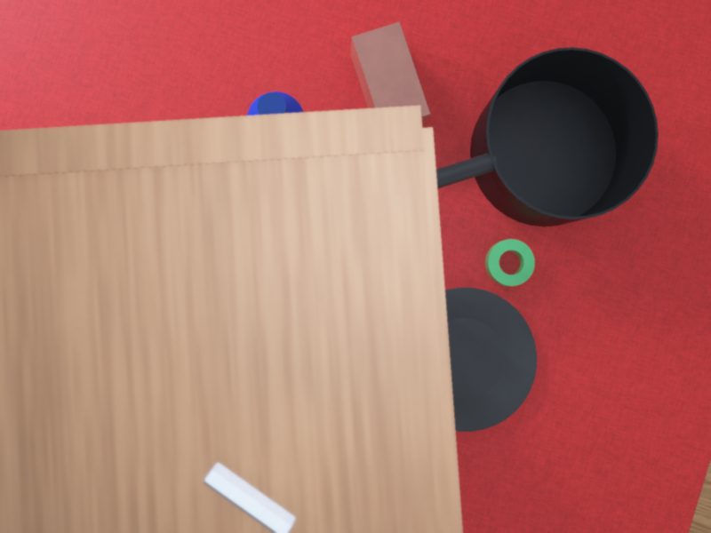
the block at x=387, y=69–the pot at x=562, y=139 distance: 9.8 in
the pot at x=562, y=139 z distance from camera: 37.7 in
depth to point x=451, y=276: 37.3 in
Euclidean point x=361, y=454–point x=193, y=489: 2.1 in
